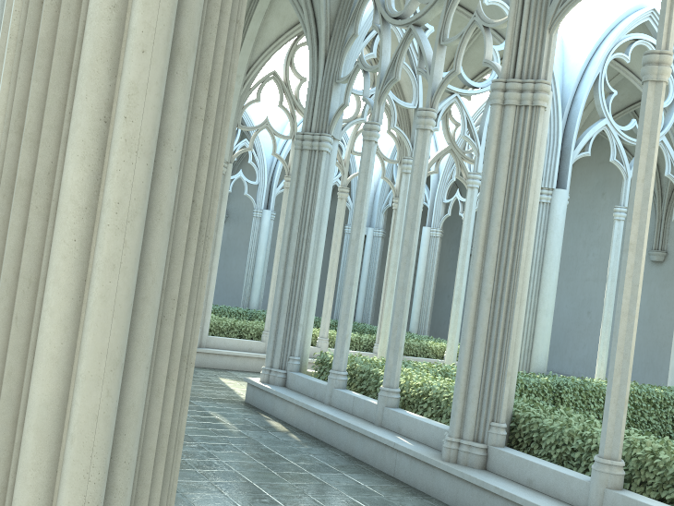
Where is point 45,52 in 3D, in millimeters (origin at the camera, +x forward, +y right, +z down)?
(2337, -839, -578)

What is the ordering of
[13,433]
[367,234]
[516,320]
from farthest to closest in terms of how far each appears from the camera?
1. [367,234]
2. [516,320]
3. [13,433]

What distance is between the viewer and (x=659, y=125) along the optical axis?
6.57m

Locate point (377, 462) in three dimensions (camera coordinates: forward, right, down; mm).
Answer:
(8771, 428, 2236)

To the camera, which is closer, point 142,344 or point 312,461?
point 142,344

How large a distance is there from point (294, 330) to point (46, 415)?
31.6ft

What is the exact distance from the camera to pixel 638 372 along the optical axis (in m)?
22.2

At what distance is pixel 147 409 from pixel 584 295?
23.2 m

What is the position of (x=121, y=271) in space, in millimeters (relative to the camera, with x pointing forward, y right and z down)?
(2231, -591, 52)

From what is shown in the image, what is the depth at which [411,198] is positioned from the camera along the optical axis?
9.52 m

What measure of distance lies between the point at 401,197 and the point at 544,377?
3797 mm

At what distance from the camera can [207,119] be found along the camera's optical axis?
8.42ft

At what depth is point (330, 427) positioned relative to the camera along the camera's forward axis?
9.79 meters

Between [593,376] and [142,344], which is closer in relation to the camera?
[142,344]

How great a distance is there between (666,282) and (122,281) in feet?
71.0

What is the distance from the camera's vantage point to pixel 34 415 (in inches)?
88.3

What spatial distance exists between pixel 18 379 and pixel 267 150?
24344 mm

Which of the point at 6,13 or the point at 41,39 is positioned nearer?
the point at 41,39

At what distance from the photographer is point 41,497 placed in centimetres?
223

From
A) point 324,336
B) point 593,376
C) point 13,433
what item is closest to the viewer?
point 13,433

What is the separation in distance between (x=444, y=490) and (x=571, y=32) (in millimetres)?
11106

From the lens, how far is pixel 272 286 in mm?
16933

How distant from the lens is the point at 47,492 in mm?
2237
